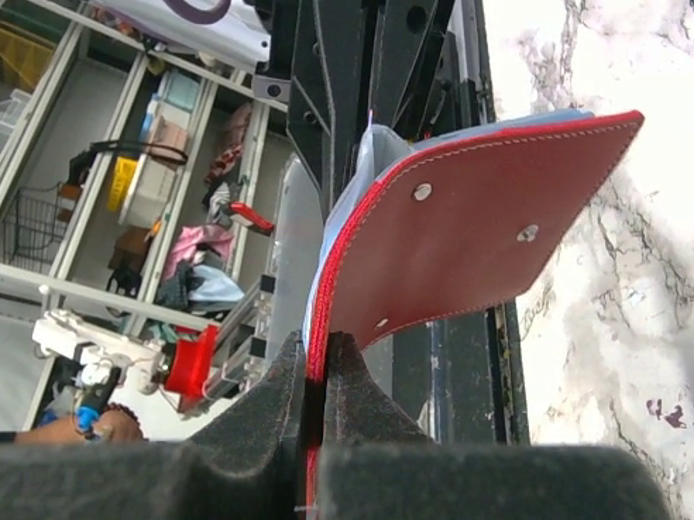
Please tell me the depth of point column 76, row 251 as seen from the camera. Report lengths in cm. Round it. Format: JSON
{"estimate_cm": 207}

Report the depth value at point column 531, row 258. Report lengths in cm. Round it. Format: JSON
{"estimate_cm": 20}

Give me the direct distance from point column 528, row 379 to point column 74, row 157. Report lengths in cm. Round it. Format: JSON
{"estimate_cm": 248}

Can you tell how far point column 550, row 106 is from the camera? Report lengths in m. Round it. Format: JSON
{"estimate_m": 0.41}

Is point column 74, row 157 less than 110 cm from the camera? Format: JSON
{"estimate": false}

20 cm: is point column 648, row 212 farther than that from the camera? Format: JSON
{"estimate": true}

